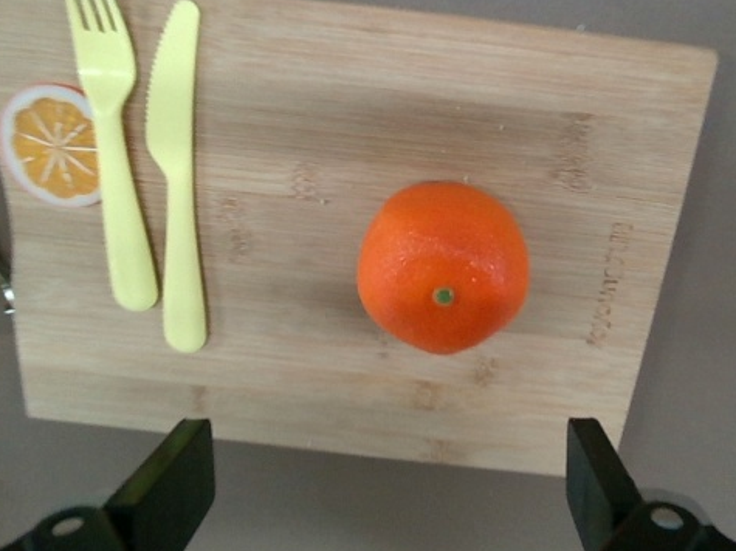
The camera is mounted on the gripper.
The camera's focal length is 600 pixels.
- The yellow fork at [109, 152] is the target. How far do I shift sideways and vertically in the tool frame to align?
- left 138 millimetres and up 76 millimetres
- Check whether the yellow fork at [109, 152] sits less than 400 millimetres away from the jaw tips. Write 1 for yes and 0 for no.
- 1
